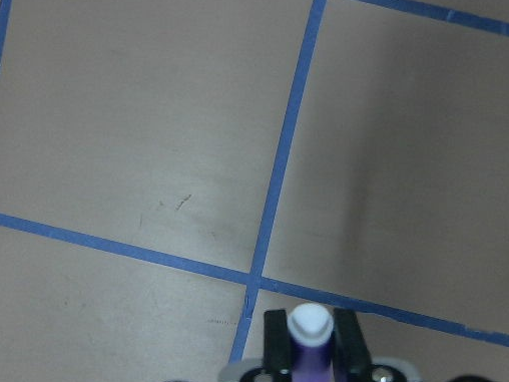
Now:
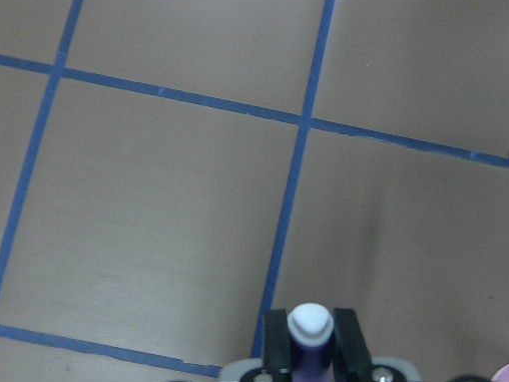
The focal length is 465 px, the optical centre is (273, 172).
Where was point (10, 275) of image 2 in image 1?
[276, 226]
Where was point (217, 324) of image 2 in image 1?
[501, 289]
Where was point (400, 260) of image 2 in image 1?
out of view
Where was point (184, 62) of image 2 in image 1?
out of view
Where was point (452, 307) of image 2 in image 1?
out of view
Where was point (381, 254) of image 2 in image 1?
out of view
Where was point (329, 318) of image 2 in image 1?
on the gripper
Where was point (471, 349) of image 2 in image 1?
out of view
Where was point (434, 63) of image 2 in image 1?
out of view
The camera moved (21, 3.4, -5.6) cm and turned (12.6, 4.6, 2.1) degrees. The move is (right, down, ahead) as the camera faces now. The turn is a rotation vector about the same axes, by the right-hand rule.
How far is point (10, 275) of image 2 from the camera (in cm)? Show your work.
In image 1: (276, 226)
Lens distortion: small
Corrected for the turn = (276, 226) rotated by (-12.6, -4.6, -2.1) degrees = (242, 335)
Shift in x = 242 - 10 = 232 px
Pixels from centre = 242 - 273 = -31 px
Depth = (focal length * move right - pixels from centre * move ahead) / shift = (465 * 21 - (-31) * (-5.6)) / 232 = (9765 - 173.6) / 232 = 9591.4 / 232 = 41.3 cm
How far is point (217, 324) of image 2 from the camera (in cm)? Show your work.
In image 1: (501, 289)
Lens distortion: small
Corrected for the turn = (501, 289) rotated by (-12.6, -4.6, -2.1) degrees = (479, 391)
Shift in x = 479 - 217 = 262 px
Pixels from centre = 479 - 273 = 206 px
Depth = (focal length * move right - pixels from centre * move ahead) / shift = (465 * 21 - 206 * (-5.6)) / 262 = (9765 - (-1153.6)) / 262 = 10918.6 / 262 = 41.7 cm
